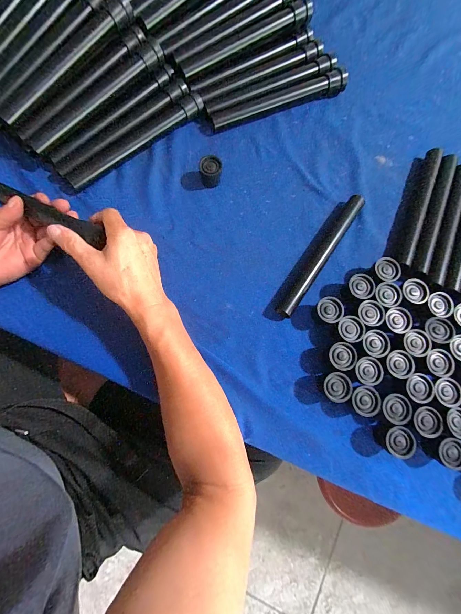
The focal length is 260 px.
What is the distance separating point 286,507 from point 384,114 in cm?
115.2

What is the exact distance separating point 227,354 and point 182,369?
0.087m

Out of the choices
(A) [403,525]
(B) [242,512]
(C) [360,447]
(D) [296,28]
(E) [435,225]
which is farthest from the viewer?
(A) [403,525]

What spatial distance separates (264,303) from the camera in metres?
0.377

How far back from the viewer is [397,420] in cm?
31.5

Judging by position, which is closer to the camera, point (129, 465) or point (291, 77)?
point (129, 465)

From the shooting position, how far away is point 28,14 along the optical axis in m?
0.379

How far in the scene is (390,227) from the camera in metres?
0.407

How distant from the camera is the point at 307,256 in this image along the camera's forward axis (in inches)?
15.17

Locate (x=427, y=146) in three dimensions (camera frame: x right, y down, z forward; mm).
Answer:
(335, -273, 442)

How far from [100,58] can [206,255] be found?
0.333 meters

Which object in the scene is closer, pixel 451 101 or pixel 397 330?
pixel 397 330

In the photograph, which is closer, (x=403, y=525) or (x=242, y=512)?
(x=242, y=512)

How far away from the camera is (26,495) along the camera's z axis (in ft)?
0.864

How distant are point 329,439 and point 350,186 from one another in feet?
1.248

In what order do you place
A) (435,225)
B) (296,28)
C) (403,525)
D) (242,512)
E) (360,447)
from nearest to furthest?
1. (242,512)
2. (360,447)
3. (435,225)
4. (296,28)
5. (403,525)

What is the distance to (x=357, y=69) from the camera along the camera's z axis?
473 mm

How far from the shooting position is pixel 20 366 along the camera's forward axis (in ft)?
1.447

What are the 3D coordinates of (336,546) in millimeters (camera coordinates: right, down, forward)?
(357, 809, 876)

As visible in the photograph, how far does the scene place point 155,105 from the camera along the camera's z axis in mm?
418

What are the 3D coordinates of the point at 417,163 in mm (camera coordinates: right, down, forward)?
(311, -240, 433)

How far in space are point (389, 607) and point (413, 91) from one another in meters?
1.427

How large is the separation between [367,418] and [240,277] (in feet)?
0.841
